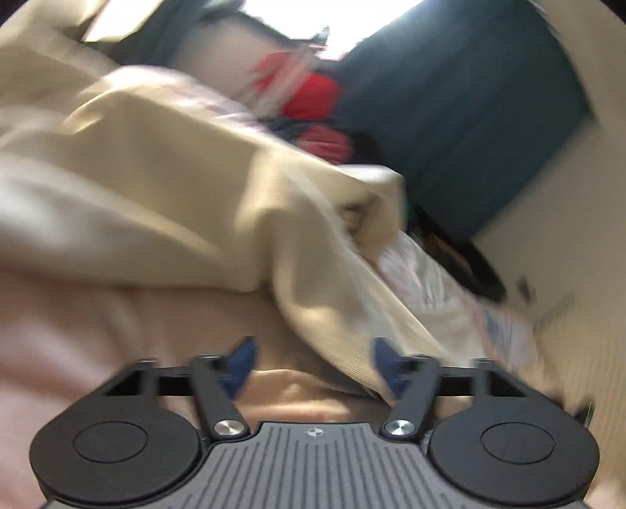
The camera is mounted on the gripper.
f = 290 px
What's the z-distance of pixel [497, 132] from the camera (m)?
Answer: Roughly 1.58 m
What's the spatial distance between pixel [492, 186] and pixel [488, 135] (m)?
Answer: Roughly 0.42 m
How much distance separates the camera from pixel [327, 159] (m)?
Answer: Roughly 1.38 m
